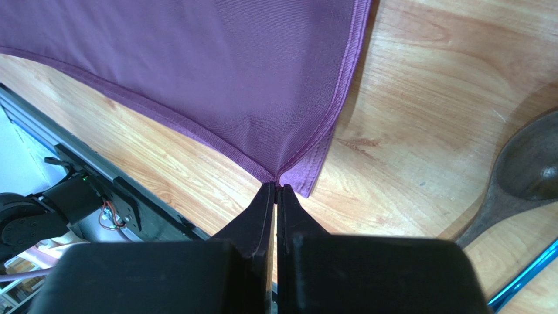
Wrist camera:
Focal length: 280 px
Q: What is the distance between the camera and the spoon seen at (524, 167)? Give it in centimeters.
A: Roughly 10.3 centimeters
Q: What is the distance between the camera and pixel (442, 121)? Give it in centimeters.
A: Roughly 12.2 centimeters
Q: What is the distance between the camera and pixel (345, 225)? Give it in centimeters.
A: Roughly 19.1 centimeters
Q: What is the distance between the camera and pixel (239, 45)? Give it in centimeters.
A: Roughly 16.3 centimeters
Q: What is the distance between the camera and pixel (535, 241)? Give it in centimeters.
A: Roughly 12.6 centimeters
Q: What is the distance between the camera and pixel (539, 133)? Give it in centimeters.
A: Roughly 9.4 centimeters
